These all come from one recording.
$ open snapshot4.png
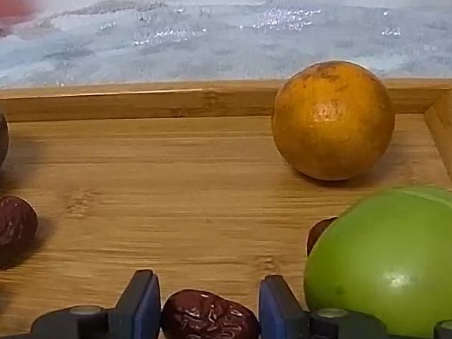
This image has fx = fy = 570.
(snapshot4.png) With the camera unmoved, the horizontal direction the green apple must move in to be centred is left.
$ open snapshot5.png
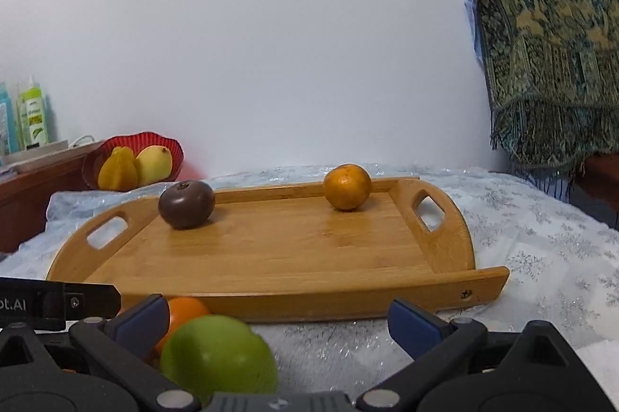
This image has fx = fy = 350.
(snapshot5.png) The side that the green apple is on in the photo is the left.
